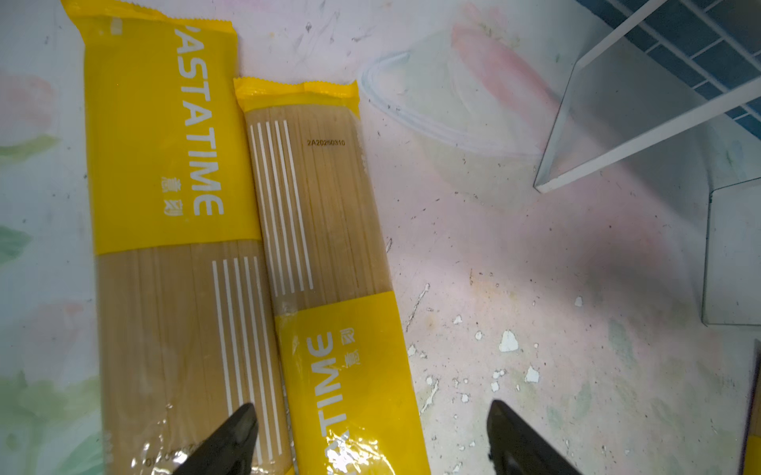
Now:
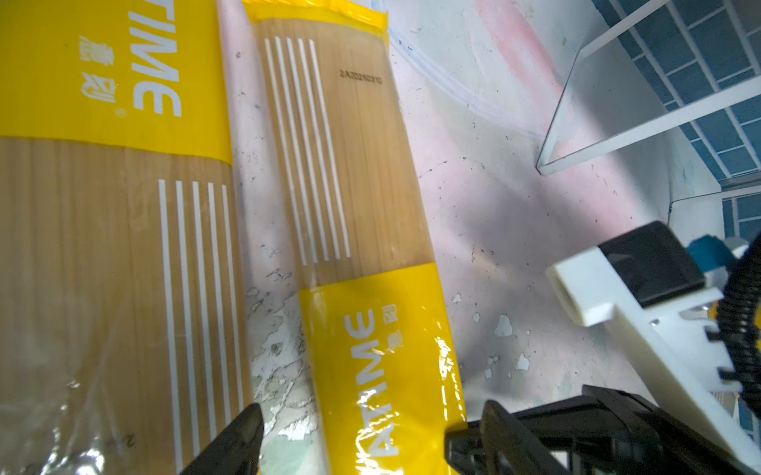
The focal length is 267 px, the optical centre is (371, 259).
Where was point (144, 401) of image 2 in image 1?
[211, 417]
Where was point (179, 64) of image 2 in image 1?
[220, 177]
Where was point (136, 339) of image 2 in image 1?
[204, 374]
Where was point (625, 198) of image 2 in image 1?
[646, 197]
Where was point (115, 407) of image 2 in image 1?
[194, 421]
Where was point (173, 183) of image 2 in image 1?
[221, 262]
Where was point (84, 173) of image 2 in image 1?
[168, 265]
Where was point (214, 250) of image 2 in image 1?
[250, 306]
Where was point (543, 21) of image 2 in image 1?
[532, 46]
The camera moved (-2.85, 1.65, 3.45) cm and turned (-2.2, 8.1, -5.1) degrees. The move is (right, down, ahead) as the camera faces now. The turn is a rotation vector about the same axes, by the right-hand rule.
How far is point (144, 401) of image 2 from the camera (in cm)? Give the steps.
Match in image 1: (211, 417)
Lens distortion: small, but non-square pixels can throw off triangulation
Estimated depth ~ 9.8 cm
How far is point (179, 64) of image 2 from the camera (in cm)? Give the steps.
Match in image 1: (220, 177)
Lens distortion: small, but non-square pixels can throw off triangulation
Estimated depth ~ 11.8 cm
